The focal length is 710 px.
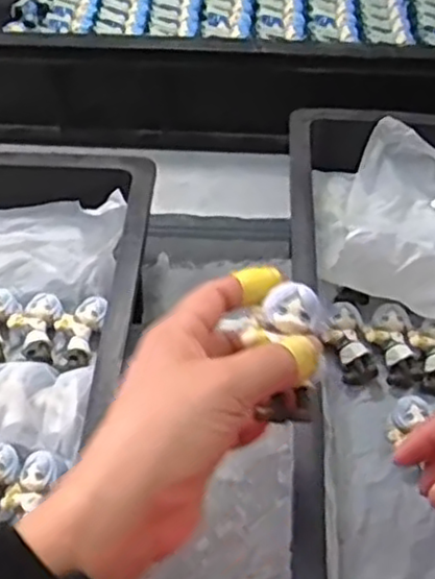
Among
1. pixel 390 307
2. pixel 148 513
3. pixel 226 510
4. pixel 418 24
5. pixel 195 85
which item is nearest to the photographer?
pixel 148 513

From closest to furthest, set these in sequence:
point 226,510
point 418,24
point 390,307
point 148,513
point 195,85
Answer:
point 148,513, point 226,510, point 390,307, point 195,85, point 418,24

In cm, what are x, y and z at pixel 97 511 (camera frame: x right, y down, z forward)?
(-4.0, 7.3, 24.4)

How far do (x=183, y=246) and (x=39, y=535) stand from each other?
16.03 inches

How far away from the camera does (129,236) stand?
0.511 m

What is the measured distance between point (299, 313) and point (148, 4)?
0.617m

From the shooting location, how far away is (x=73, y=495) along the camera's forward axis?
246 mm

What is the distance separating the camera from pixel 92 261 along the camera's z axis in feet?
1.855

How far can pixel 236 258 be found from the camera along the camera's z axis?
0.615 meters

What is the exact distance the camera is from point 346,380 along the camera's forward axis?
51.4cm

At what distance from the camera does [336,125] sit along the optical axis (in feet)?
1.920

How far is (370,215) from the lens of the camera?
1.931ft

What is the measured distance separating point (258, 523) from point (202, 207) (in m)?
0.299

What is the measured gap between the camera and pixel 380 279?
512 mm

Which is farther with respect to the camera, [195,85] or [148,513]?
[195,85]

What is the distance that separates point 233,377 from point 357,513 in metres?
0.229

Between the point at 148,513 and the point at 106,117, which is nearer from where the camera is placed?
the point at 148,513

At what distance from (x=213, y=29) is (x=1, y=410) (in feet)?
1.633

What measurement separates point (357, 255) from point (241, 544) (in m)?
0.206

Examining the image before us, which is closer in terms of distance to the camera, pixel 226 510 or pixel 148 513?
pixel 148 513

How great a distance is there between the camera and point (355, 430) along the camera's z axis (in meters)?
0.496

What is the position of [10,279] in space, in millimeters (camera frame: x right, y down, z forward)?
(-163, -9, 570)

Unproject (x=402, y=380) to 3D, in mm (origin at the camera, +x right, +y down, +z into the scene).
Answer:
(130, 64, 508)
